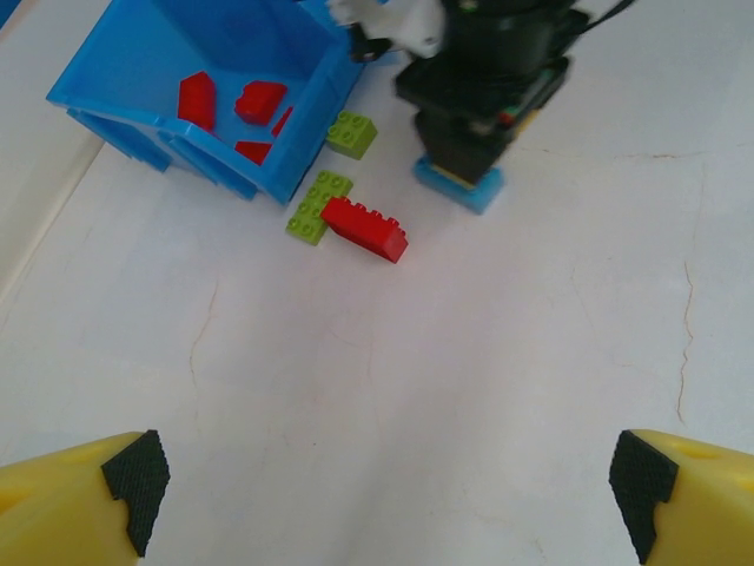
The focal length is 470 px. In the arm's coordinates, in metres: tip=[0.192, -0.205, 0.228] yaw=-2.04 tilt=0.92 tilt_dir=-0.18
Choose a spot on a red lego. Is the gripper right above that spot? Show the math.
Red lego: pixel (362, 226)
Going straight down, the gripper lands at: (513, 475)
Offset right in the image ≈ -0.084 m
Offset up in the image ≈ 0.170 m
Image right, in the arm's axes = (cos(yaw), sin(yaw)) = (cos(-2.04), sin(-2.04)) = (-0.452, -0.892)
Image up, in the arm's axes = (-sin(yaw), cos(yaw)) = (0.892, -0.452)
Move = offset right * image right + offset up * image up = -0.084 * (-0.452, -0.892) + 0.170 * (0.892, -0.452) = (0.190, -0.002) m
Target = tip + move = (0.192, -0.205) + (0.190, -0.002) = (0.382, -0.207) m
Length of the move = sqrt(0.190^2 + (-0.002)^2) = 0.190 m
Lined up (within 0.02 m)? 0.190 >= 0.02, so no
